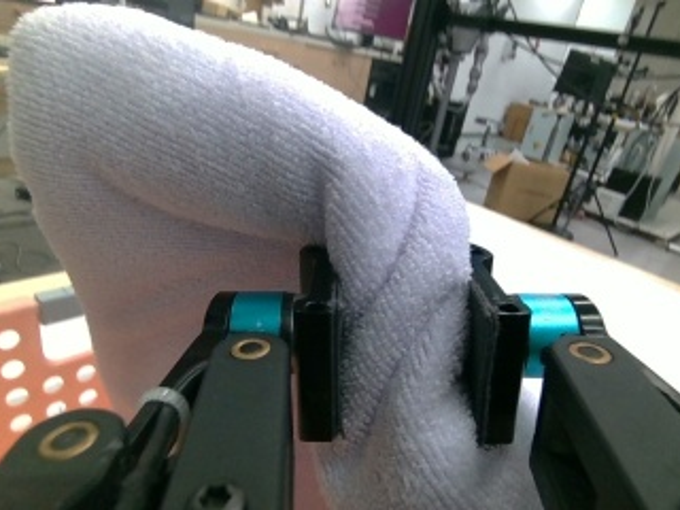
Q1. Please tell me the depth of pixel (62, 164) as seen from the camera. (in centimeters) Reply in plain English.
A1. Looks like 9.0 cm.

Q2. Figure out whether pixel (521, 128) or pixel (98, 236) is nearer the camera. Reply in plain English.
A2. Pixel (98, 236) is closer.

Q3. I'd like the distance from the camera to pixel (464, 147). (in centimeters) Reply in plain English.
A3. 450.2 cm or so.

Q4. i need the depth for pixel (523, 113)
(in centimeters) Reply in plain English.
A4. It's about 432.9 cm away.

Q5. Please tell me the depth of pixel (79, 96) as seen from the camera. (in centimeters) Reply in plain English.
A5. 8.6 cm or so.

